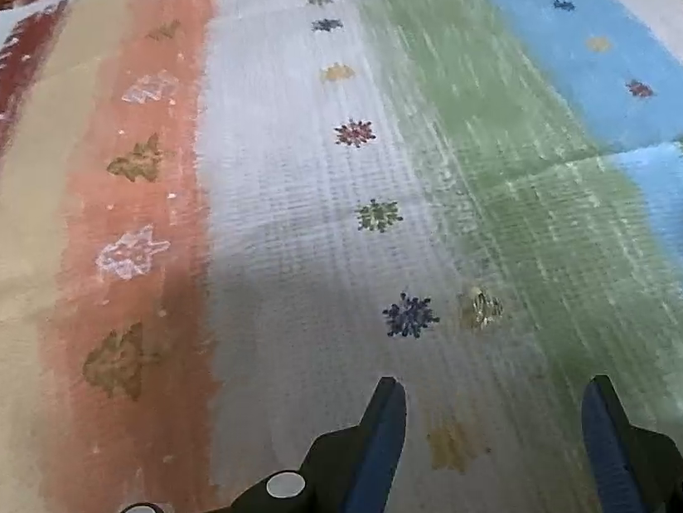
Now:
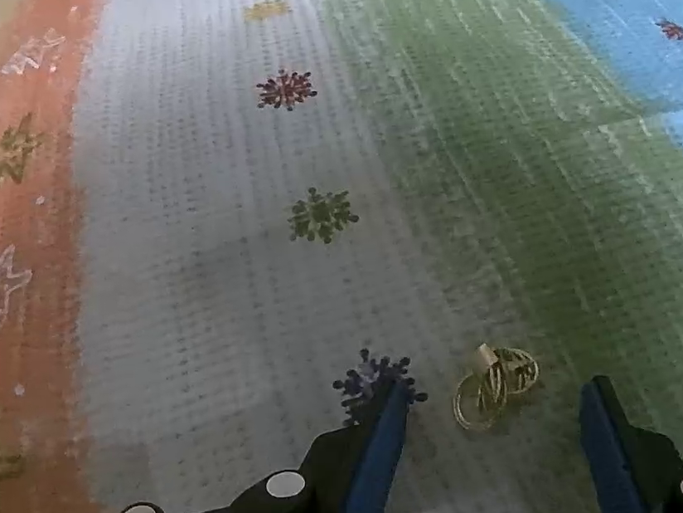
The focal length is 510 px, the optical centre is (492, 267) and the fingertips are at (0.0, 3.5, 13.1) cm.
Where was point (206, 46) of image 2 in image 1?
[294, 97]
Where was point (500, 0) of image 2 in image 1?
[506, 68]
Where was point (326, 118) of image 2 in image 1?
[382, 153]
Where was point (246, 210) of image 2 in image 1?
[329, 212]
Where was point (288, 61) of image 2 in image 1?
[355, 112]
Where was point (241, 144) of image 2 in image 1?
[325, 168]
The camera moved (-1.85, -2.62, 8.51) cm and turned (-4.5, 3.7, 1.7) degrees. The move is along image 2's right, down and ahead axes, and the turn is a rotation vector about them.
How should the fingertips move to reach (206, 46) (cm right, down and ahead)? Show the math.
Match in image 1: (294, 97)
Lens distortion: too large to triangulate
Depth by eye ≈ 17.8 cm
Right of the camera ≈ -12.2 cm
Down from the camera ≈ -9.4 cm
From the fingertips = (right, down, depth) - fingertips = (-12.2, -9.4, 17.8) - (0.0, 3.5, 13.1) = (-12.2, -12.9, 4.7) cm
Would closing now pinch that exact spot? no
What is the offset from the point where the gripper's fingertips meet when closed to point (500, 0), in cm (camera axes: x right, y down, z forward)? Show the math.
Match in image 1: (506, 68)
Lens distortion: large, but it has little effect on this depth
Without the rotation = (506, 68) rotated by (4.5, -3.7, -1.7) degrees = (466, 20)
Parallax in x = 466 - 500 = -34 px
Pixels from centre = 466 - 492 = -26 px
Depth = (focal length * move right - pixels from centre * move ahead) / parallax = (510 * (-1.85) - (-26) * 8.51) / (-34) = (-943.5 - (-221.26)) / (-34) = -722.24 / (-34) = 21.2 cm
Right of the camera ≈ 0.4 cm
Down from the camera ≈ -12.2 cm
From the fingertips = (right, down, depth) - fingertips = (0.4, -12.2, 21.2) - (0.0, 3.5, 13.1) = (0.4, -15.7, 8.1) cm
Would closing now pinch that exact spot? no
